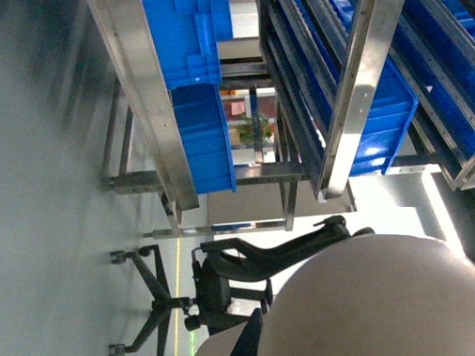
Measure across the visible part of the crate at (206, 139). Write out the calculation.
Physical span ≈ 15.1 cm
Edges: (183, 145), (227, 134)
Apparent span = sqrt((227 - 183)^2 + (145 - 134)^2) = 45 px
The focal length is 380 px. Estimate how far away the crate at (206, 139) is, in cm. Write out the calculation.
Depth = focal length * physical span / apparent span = 380 * 15.1 / 45 = 127.5 cm
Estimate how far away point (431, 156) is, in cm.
156.1
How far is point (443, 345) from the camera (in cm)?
6.5
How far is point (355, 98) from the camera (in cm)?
104.0
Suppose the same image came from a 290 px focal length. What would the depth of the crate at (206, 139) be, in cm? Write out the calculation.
Depth = focal length * physical span / apparent span = 290 * 15.1 / 45 = 97.3 cm
